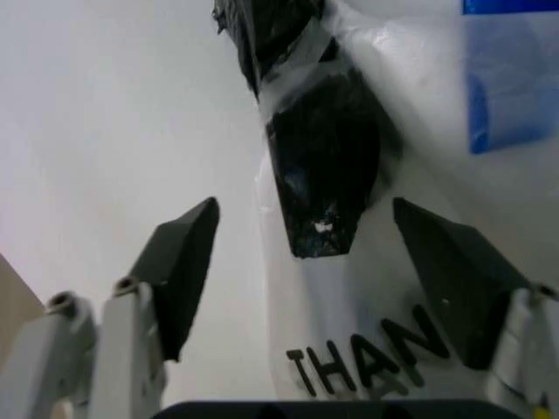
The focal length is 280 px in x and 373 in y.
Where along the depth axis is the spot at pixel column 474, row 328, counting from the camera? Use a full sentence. The estimated depth of the spot at pixel column 474, row 328 from the camera is 85 mm.
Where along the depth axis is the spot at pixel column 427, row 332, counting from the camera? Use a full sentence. The estimated depth of the spot at pixel column 427, row 332 from the camera is 151 mm.
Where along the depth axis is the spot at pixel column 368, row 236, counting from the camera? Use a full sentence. The estimated depth of the spot at pixel column 368, row 236 from the camera is 149 mm.
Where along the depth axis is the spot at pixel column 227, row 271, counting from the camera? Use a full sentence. The estimated depth of the spot at pixel column 227, row 271 from the camera is 252 mm.
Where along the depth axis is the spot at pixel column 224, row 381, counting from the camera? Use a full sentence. The estimated depth of the spot at pixel column 224, row 381 from the camera is 347 mm.
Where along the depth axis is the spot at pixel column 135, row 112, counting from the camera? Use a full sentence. The estimated depth of the spot at pixel column 135, row 112 from the camera is 225 mm.
